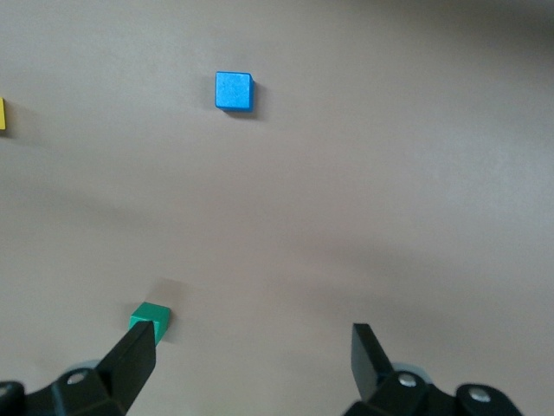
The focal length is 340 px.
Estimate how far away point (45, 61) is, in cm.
51.5
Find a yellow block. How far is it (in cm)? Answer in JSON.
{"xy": [3, 119], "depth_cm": 52.8}
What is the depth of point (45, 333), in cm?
60.6
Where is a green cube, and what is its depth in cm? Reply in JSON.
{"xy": [152, 312], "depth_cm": 56.6}
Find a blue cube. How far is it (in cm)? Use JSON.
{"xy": [234, 86], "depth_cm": 46.7}
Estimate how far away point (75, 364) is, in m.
0.617
